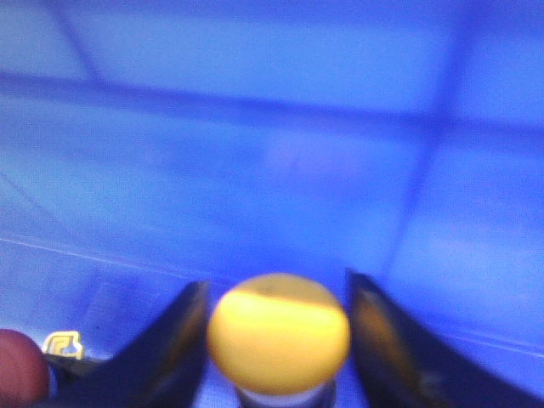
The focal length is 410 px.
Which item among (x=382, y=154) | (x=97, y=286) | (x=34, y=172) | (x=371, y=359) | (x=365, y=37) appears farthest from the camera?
(x=97, y=286)

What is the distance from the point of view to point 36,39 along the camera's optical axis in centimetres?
7.5

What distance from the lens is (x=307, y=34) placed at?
0.058 meters

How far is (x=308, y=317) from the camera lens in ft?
0.320

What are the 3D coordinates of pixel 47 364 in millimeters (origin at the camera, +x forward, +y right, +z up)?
(116, -63, -46)

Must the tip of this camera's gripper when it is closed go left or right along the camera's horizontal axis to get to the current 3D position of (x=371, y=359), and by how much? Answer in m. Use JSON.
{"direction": "right", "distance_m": 0.023}

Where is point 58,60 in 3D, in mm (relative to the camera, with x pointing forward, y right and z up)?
(78, -41, 25)

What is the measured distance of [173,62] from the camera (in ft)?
0.230

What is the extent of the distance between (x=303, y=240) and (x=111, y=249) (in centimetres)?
10.1

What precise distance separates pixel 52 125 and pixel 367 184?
75mm

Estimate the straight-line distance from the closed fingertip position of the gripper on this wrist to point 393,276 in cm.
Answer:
3.7

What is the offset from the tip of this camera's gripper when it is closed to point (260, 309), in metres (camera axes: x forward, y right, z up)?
(-0.019, -0.004, 0.005)

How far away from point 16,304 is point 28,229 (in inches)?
1.34

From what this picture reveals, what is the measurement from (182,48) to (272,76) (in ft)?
0.049

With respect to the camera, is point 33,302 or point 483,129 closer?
point 483,129

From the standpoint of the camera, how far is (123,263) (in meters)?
0.191

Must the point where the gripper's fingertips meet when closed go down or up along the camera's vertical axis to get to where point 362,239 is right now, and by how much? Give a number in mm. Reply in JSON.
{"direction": "up", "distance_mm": 20}

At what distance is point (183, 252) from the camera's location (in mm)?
158

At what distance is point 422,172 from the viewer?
3.10 inches

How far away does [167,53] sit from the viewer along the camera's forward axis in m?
0.069

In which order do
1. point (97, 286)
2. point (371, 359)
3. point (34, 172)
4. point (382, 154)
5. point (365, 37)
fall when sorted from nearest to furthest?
point (365, 37), point (382, 154), point (371, 359), point (34, 172), point (97, 286)

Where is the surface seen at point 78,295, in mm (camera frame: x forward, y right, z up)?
(186, -87, -44)

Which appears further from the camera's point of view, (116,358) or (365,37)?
(116,358)

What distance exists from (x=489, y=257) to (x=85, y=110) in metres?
0.099

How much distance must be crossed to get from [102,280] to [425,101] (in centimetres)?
16.8

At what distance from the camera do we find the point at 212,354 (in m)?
0.101

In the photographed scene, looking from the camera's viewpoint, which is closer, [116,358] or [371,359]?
[116,358]
